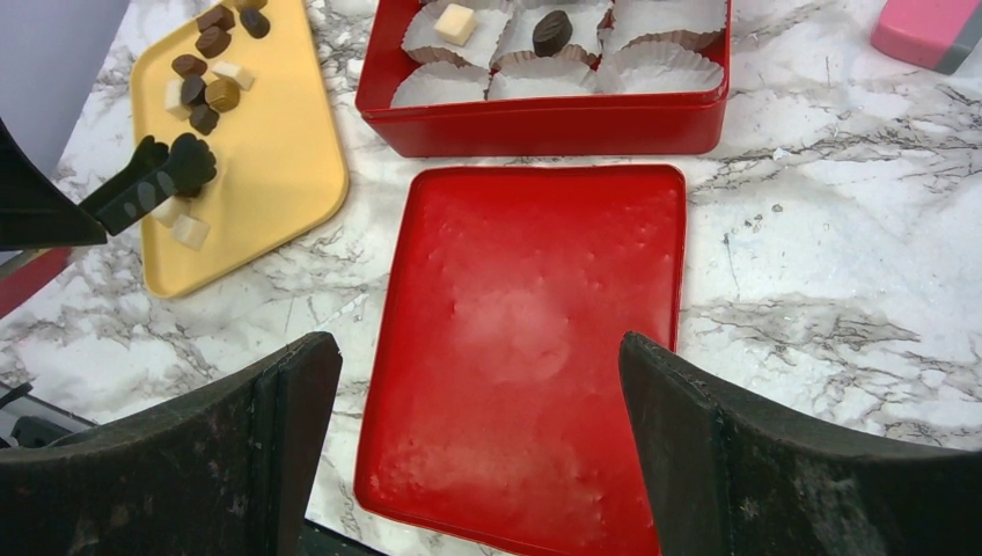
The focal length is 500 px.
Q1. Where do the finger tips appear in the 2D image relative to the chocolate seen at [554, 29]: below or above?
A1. Below

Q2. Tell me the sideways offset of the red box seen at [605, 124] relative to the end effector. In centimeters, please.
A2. 7.6 centimeters right

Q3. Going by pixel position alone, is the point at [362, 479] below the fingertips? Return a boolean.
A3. True

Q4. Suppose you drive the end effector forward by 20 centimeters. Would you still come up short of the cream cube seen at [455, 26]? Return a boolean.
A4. True

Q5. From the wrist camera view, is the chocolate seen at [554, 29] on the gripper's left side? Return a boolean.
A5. False

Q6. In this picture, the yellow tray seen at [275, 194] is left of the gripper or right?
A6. Left

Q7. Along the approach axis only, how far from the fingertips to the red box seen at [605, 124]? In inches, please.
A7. 7.8 inches

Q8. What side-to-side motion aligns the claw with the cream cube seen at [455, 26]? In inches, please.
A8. 1.0 inches left

